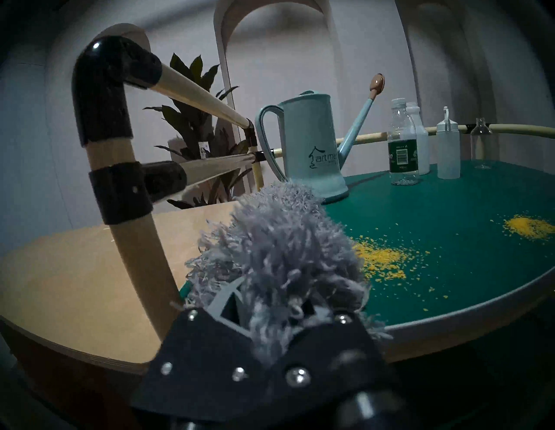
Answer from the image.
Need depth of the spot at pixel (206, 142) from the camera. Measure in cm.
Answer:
The spot at pixel (206, 142) lies at roughly 131.4 cm from the camera.
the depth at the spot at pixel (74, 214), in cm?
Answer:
Looking through the camera, the spot at pixel (74, 214) is about 165.8 cm away.
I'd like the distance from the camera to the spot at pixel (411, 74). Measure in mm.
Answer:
Relative to the camera, the spot at pixel (411, 74) sits at a depth of 1248 mm.
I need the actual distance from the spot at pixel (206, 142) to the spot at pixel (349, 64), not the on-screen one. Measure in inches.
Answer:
The distance separating the spot at pixel (206, 142) and the spot at pixel (349, 64) is roughly 42.1 in.
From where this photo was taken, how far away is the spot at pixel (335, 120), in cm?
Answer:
Looking through the camera, the spot at pixel (335, 120) is about 153.0 cm away.
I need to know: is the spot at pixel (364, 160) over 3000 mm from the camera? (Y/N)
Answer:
N
